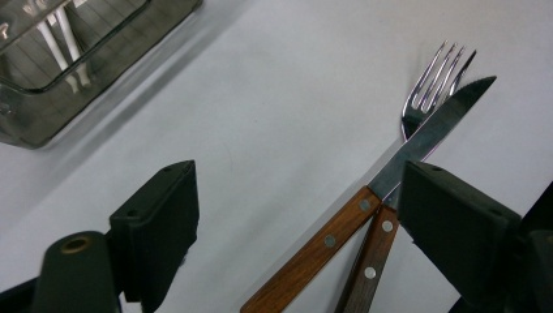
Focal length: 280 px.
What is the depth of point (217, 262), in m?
0.159
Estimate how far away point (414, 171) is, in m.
0.090
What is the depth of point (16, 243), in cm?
16.2
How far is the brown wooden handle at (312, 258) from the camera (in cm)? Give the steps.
Real span ≈ 1.4 cm
Endpoints: (302, 248), (321, 266)
Apparent span = √((321 - 302)² + (266 - 248)²) = 26 px
Depth = focal length · real span / apparent span = 280 · 1.4 / 26 = 15.1 cm
